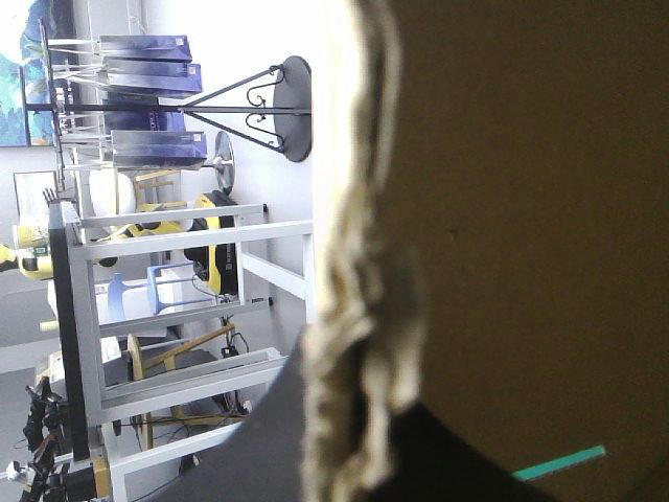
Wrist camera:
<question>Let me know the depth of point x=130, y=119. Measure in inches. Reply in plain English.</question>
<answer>Along the camera's viewing axis, point x=130, y=119 is 138.1 inches out.</answer>
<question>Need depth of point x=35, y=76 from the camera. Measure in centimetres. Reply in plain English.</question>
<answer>Along the camera's viewing axis, point x=35, y=76 is 370.6 centimetres out.</answer>
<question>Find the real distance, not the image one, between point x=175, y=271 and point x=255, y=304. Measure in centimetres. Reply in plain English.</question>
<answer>The estimated distance from point x=255, y=304 to point x=175, y=271 is 176.9 centimetres.</answer>
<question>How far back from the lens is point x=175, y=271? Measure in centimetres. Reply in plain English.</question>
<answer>Relative to the camera, point x=175, y=271 sits at a depth of 506.6 centimetres.</answer>
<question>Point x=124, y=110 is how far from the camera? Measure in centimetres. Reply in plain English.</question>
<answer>Point x=124, y=110 sits 346.1 centimetres from the camera.</answer>
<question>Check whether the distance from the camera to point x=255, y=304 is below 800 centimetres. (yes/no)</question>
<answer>Yes</answer>
